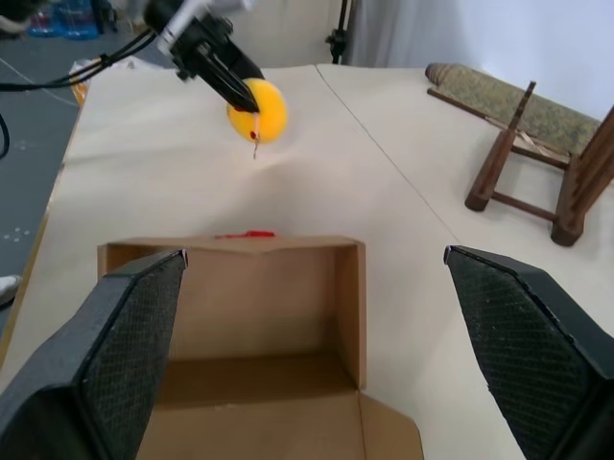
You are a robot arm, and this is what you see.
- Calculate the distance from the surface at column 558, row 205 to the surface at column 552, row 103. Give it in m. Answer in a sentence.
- The surface at column 558, row 205 and the surface at column 552, row 103 are 0.254 metres apart.
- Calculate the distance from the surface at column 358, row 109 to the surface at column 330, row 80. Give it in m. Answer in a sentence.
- The surface at column 358, row 109 and the surface at column 330, row 80 are 0.122 metres apart.
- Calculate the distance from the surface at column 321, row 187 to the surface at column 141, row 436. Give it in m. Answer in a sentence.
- The surface at column 321, row 187 and the surface at column 141, row 436 are 0.374 metres apart.
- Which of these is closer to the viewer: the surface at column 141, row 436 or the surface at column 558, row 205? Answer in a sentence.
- Looking at the surface at column 141, row 436 and the surface at column 558, row 205, the camera sits closer to the surface at column 141, row 436.
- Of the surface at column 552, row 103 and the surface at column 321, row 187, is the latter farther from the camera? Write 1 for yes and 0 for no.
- 0
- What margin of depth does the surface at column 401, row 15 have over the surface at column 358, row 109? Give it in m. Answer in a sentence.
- Subtracting the depth of the surface at column 358, row 109 from that of the surface at column 401, row 15 gives 0.495 metres.
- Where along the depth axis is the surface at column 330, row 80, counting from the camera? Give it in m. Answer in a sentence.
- Measured from the camera, the surface at column 330, row 80 is 0.692 metres away.
